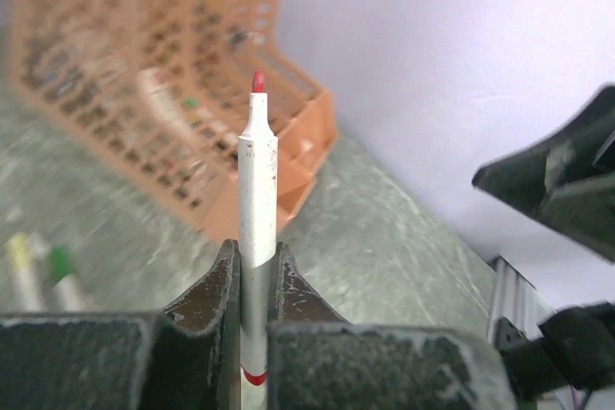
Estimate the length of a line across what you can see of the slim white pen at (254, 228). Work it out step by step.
Physical span ≈ 1.2 cm
Endpoints: (239, 228), (275, 228)
Span in pixels = 275 - 239 = 36 px
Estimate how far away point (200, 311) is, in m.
0.08
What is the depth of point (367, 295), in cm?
46.4
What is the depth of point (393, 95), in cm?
74.3
